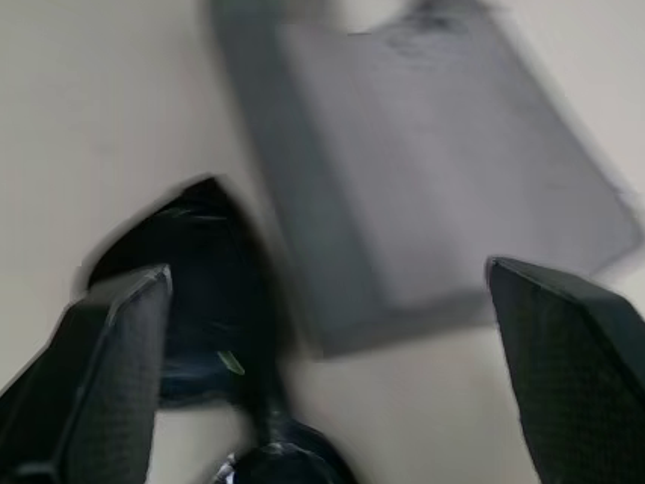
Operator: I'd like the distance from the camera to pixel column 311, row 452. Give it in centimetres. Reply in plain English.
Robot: 17cm.
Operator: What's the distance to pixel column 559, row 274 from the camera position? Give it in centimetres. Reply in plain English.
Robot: It's roughly 9cm from the lens.
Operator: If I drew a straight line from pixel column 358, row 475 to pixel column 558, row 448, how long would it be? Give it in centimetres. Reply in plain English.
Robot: roughly 11cm
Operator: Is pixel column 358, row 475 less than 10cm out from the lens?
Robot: No.
